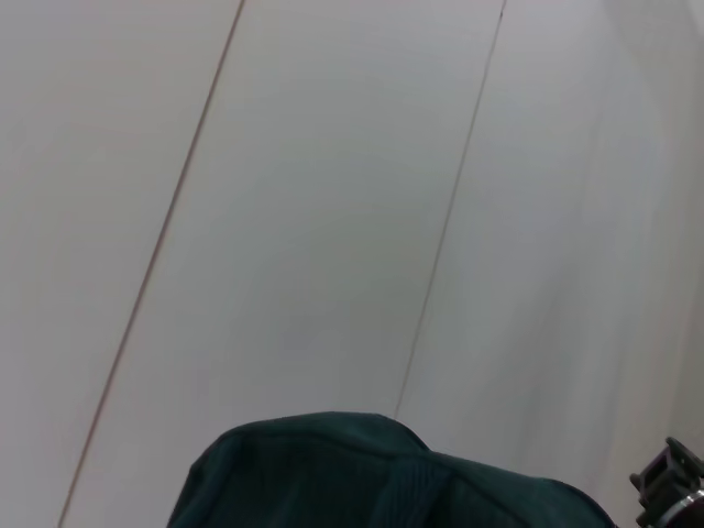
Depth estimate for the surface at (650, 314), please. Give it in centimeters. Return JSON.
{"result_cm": 151.3}
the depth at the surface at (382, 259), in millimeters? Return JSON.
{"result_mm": 765}
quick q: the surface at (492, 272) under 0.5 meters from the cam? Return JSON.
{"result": false}
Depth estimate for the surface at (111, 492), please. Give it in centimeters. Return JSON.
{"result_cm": 53.5}
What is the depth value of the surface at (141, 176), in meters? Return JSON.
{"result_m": 0.528}
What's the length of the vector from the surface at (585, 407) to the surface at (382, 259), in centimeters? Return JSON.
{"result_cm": 70.0}
